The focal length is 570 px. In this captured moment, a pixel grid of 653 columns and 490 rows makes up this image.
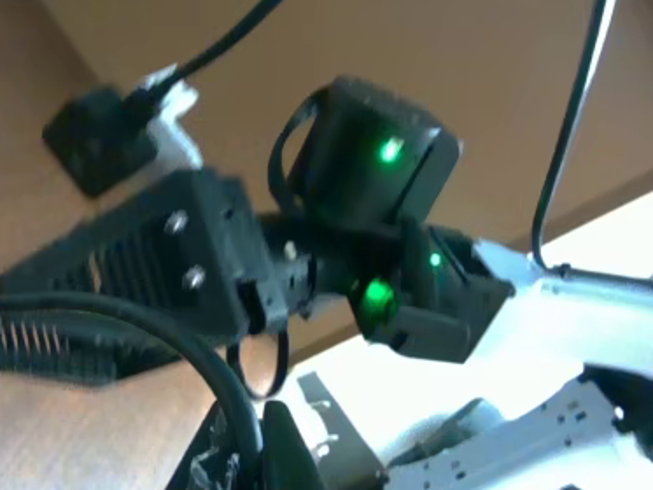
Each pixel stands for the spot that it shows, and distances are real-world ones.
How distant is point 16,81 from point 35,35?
0.538 feet

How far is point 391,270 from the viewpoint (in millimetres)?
314

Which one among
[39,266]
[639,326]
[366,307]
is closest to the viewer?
[39,266]

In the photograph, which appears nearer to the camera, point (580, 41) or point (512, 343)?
point (512, 343)

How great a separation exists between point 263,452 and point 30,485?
14.50 inches

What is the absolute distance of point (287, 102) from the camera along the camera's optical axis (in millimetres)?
910

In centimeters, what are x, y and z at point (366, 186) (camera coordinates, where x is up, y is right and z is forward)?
(2.8, 1.9, 27.8)

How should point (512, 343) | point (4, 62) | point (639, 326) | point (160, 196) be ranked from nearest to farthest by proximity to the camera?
point (160, 196), point (512, 343), point (639, 326), point (4, 62)

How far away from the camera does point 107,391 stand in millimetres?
489

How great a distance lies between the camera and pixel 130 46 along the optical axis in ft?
2.893

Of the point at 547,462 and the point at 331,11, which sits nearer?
the point at 547,462

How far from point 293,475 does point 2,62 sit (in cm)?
71.8

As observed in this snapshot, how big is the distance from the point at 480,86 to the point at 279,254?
726 millimetres

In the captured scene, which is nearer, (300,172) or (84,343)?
(84,343)

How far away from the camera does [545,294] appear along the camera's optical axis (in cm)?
34.5

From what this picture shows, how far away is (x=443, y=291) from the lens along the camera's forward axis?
1.026ft

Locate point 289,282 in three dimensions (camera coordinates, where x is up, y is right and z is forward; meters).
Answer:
(-0.018, -0.018, 0.271)

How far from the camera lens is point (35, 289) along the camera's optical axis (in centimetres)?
17.5

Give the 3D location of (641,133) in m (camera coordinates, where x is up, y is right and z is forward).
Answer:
(0.172, 0.481, 0.925)

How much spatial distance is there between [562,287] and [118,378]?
0.257 metres

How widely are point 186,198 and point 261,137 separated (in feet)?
2.458

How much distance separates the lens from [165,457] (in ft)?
1.700

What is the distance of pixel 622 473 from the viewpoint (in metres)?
0.457
